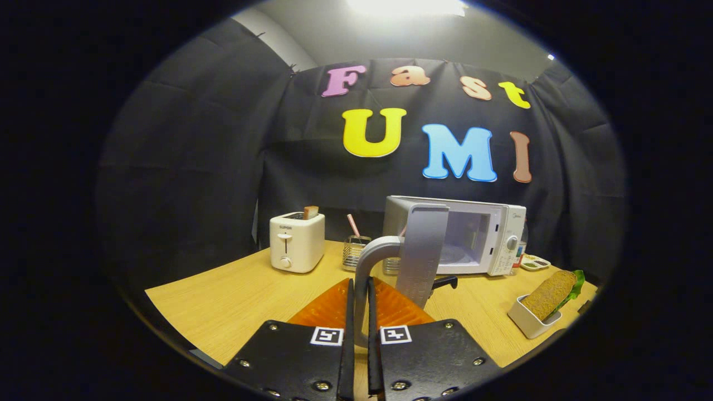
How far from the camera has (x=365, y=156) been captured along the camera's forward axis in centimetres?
78.2

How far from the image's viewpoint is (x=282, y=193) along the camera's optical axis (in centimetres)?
85.7

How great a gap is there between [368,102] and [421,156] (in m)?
0.437

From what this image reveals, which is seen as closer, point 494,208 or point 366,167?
point 494,208

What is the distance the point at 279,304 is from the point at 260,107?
102.3 centimetres

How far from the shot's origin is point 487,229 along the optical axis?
40.2 cm

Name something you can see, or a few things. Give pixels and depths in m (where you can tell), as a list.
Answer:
- small white tray [528,321]
- white toaster [296,240]: 0.428 m
- small flat dish [535,263]
- wooden table [223,301]: 0.241 m
- pink striped straw [353,225]: 0.597 m
- curved grey door handle [372,253]: 0.130 m

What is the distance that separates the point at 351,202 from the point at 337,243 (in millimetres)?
217

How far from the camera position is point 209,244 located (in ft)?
1.911

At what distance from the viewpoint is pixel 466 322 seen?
23.9 cm

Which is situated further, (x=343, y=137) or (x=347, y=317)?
(x=343, y=137)

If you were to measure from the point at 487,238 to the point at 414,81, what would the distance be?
3.179 ft

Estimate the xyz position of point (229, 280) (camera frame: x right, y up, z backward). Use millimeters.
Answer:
(-328, -207, -331)

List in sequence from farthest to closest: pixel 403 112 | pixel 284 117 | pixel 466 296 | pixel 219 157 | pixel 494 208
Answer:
pixel 284 117, pixel 403 112, pixel 219 157, pixel 494 208, pixel 466 296

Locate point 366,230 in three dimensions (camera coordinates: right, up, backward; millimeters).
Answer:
(22, -114, -804)

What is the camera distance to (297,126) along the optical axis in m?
0.849

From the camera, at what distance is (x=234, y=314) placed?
0.698ft

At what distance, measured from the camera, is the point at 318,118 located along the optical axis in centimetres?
83.5
